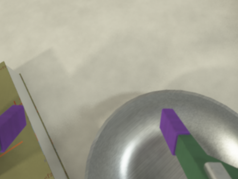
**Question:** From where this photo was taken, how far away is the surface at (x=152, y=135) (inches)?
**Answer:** Roughly 7.5 inches.

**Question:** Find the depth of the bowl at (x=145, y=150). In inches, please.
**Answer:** Roughly 7.3 inches.

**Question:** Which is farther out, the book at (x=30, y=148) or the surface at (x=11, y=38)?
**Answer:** The surface at (x=11, y=38).

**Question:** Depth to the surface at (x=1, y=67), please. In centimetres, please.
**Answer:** Roughly 21.1 centimetres.

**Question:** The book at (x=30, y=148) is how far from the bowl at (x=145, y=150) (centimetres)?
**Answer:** Roughly 11.6 centimetres.

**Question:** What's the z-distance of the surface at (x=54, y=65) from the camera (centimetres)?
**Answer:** Roughly 24.4 centimetres.

